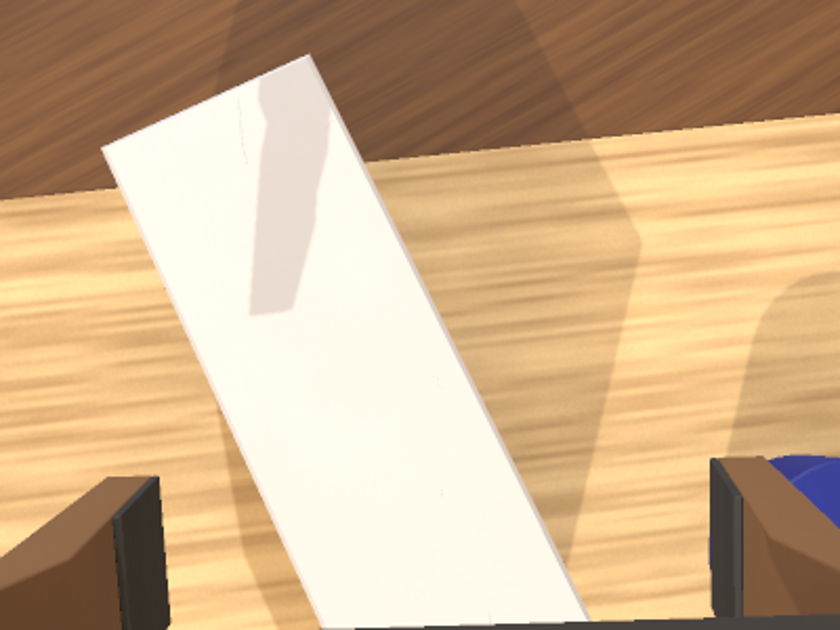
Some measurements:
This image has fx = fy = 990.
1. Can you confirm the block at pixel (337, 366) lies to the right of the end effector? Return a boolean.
false
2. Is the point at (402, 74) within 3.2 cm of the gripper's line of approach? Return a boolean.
false
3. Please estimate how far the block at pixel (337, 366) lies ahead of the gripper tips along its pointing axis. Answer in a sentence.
Along the gripper's pointing direction, the block at pixel (337, 366) lies ahead of the fingertips by 4.3 cm.
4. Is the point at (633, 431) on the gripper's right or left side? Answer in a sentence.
In the photo, the point at (633, 431) is found to the right of the gripper.
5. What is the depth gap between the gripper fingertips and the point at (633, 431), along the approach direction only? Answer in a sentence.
The point at (633, 431) lies ahead of the gripper tips, along the gripper axis, by 9.9 cm.
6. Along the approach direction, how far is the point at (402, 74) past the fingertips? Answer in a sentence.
Depth-wise, along the approach, the point at (402, 74) lies in front of the fingers by 12.2 cm.
